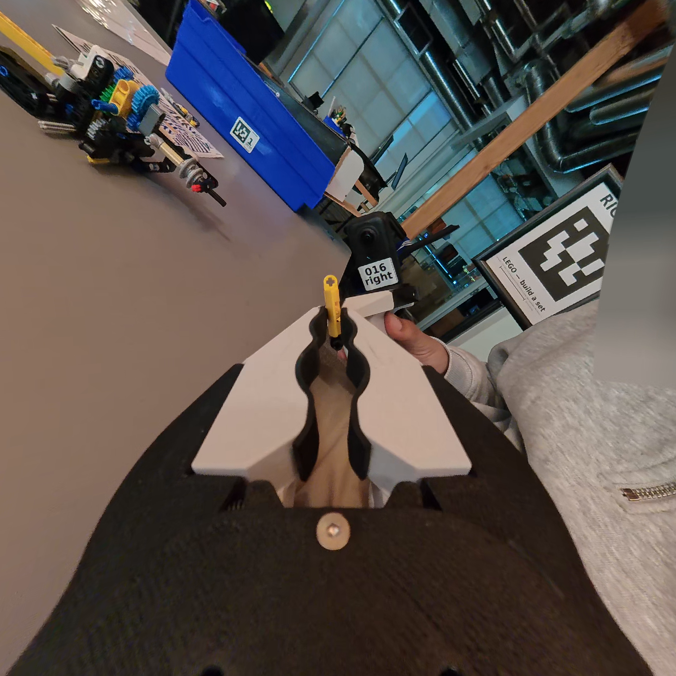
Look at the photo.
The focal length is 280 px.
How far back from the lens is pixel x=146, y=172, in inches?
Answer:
~9.3 inches
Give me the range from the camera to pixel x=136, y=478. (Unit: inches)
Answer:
~2.4 inches
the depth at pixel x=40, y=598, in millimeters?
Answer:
~79 millimeters
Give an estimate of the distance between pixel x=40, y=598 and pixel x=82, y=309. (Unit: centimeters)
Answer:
~11.0 centimeters
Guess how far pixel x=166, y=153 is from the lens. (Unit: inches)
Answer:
~8.4 inches
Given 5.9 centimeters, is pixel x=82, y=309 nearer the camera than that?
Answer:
no
